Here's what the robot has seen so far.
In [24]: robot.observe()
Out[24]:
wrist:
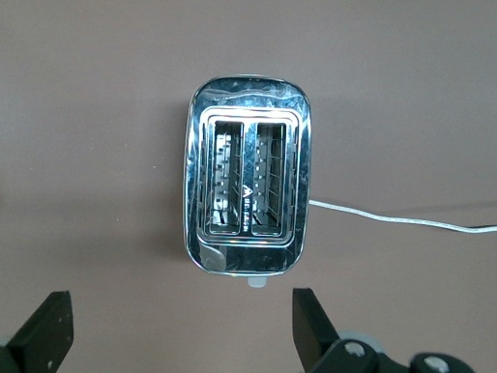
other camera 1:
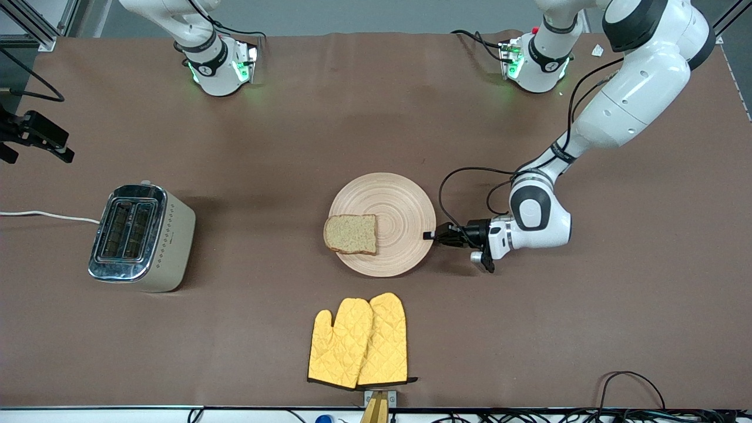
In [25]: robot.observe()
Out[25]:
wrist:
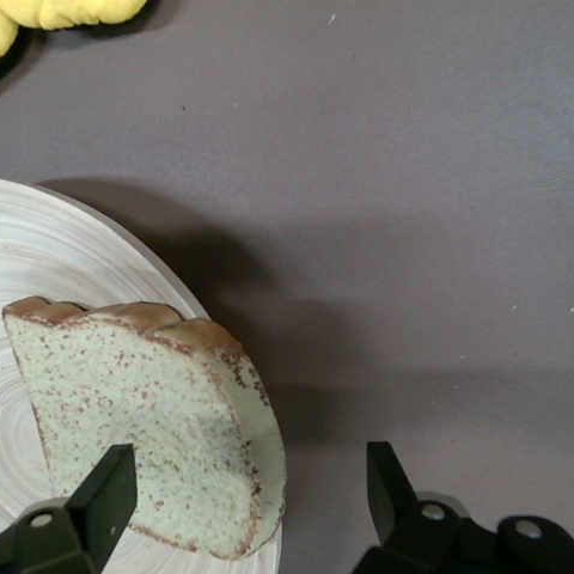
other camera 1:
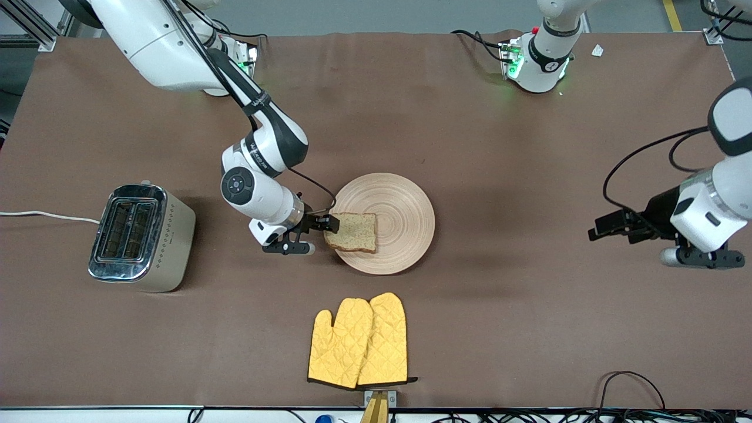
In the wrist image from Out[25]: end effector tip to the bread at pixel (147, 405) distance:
1.7in.
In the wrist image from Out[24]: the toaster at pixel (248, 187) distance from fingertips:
12.2in.
